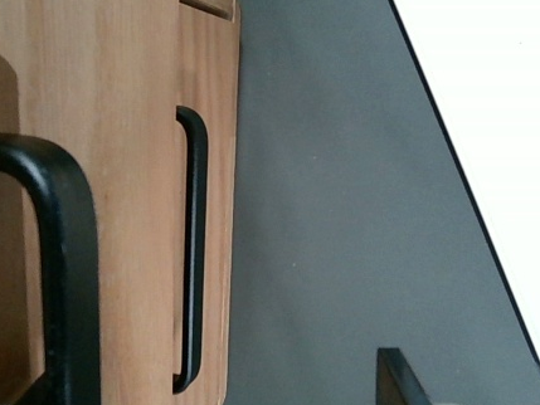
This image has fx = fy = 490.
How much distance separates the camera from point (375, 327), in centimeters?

38.4 cm, roughly.

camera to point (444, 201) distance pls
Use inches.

Maybe 13.7 in.

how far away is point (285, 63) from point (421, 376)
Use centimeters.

Best guess: 26.3 cm.

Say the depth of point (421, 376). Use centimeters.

37.9 cm, roughly.

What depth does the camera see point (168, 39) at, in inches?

It's about 9.0 in away.

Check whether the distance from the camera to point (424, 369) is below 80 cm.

yes

